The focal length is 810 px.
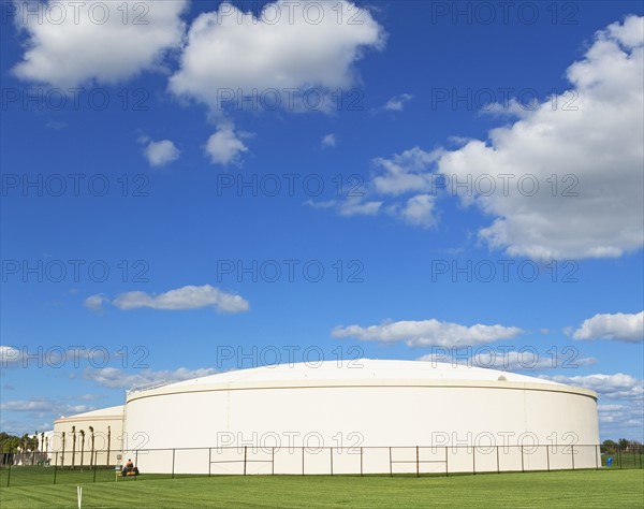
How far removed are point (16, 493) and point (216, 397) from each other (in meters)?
26.7

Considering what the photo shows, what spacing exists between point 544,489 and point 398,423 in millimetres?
25001

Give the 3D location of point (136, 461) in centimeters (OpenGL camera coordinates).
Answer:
(-1571, -1753, -6831)

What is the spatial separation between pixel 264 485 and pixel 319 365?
31.4 m

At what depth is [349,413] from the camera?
66.4 m

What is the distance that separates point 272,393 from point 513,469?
21368 millimetres

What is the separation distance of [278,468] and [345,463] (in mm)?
5359

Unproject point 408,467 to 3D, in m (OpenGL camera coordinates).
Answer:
(6.89, -16.99, -64.19)

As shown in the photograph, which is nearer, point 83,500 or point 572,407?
point 83,500

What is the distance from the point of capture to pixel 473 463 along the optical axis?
213 ft

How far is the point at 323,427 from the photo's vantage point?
218ft

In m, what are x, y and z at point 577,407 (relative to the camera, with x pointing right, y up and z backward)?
(24.56, -14.68, -77.25)

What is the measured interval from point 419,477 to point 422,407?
10.2m

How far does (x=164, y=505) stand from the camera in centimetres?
3347

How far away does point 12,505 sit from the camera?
3597 centimetres

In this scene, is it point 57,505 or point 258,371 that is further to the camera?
point 258,371

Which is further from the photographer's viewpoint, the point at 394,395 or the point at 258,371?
the point at 258,371

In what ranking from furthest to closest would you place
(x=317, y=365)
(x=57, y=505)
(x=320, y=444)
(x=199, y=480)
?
1. (x=317, y=365)
2. (x=320, y=444)
3. (x=199, y=480)
4. (x=57, y=505)

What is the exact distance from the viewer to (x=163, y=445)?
72938 mm

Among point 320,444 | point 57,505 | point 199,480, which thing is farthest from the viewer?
point 320,444

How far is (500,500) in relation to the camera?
33.8 meters

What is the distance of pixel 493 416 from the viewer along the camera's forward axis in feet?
227

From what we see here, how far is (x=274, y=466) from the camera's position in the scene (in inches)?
2539
